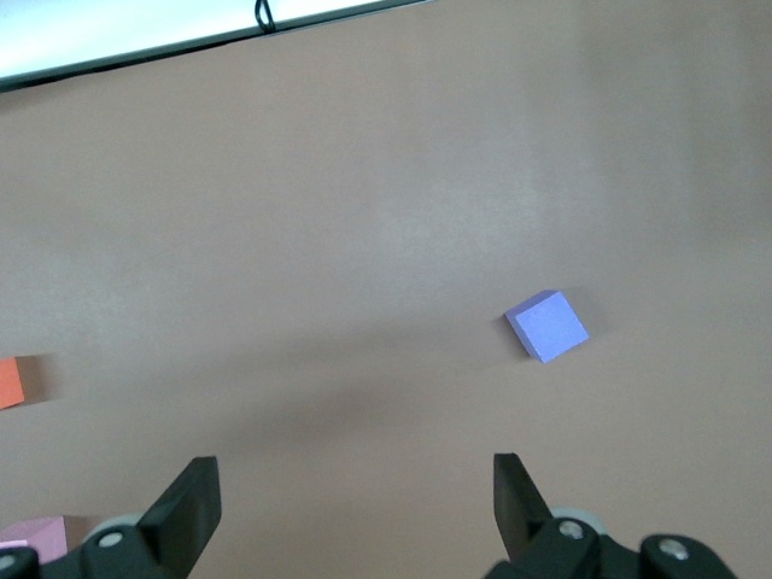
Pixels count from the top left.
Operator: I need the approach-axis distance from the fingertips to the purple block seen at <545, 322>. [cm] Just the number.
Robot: 35.0
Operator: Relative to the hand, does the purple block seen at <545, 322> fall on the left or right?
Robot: right
